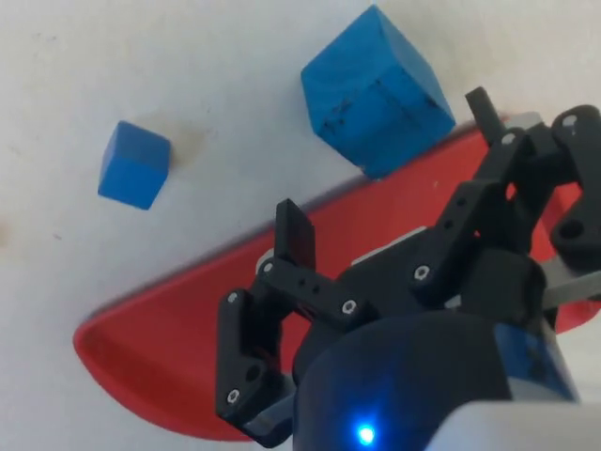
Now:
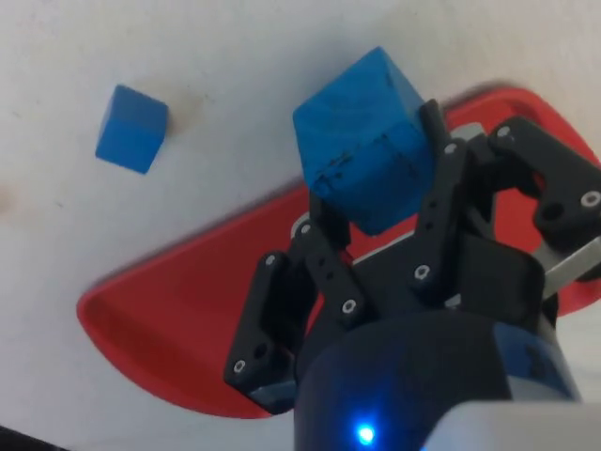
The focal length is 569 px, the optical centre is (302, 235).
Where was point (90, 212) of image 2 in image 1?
[89, 245]
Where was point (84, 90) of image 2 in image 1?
[86, 127]
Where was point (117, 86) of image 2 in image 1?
[120, 123]
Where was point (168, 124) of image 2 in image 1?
[171, 159]
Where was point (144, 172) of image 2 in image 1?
[146, 207]
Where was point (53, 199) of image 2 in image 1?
[51, 233]
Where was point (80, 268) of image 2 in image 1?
[77, 300]
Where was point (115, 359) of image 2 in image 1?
[113, 390]
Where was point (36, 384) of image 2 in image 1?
[30, 415]
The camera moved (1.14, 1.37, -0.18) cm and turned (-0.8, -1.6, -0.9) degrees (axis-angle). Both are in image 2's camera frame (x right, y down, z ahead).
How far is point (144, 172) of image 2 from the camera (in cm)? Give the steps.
In image 1: (146, 207)
Lens distortion: small
Corrected for the turn = (146, 207) rotated by (0.8, 1.6, 0.9) degrees = (163, 197)
Shift in y = 197 - 172 = 25 px
Pixels from centre = 197 - 235 = -38 px
Depth = (focal length · move down - pixels from centre · move ahead) / shift = (569 · 1.37 - (-38) · (-0.18)) / 25 = (779.53 - 6.84) / 25 = 772.69 / 25 = 30.9 cm
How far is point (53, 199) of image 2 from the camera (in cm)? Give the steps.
In image 1: (51, 233)
Lens distortion: small
Corrected for the turn = (51, 233) rotated by (0.8, 1.6, 0.9) degrees = (70, 221)
Shift in y = 221 - 199 = 22 px
Pixels from centre = 221 - 235 = -14 px
Depth = (focal length · move down - pixels from centre · move ahead) / shift = (569 · 1.37 - (-14) · (-0.18)) / 22 = (779.53 - 2.52) / 22 = 777.01 / 22 = 35.3 cm
